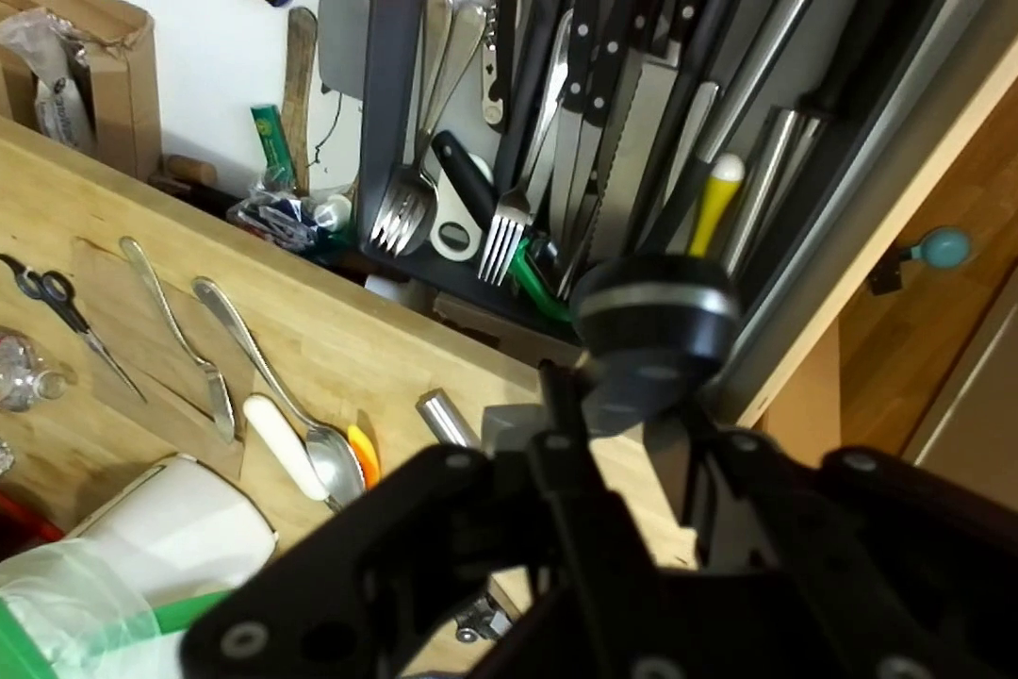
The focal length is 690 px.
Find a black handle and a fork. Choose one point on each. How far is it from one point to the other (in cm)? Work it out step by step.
Black handle: at (465, 175), depth ≈ 56.5 cm
Fork: at (516, 213), depth ≈ 55.3 cm
Offset in the image plane ≈ 5.3 cm
Depth offset = 56.5 − 55.3 = 1.2 cm
Total distance = √(offset in the image plane² + depth offset²) = √(5.3² + 1.2²) = 5.4 cm
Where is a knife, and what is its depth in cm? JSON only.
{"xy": [691, 175], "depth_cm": 48.5}
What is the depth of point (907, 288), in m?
1.21
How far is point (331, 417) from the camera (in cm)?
55.1
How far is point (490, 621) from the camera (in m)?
0.59
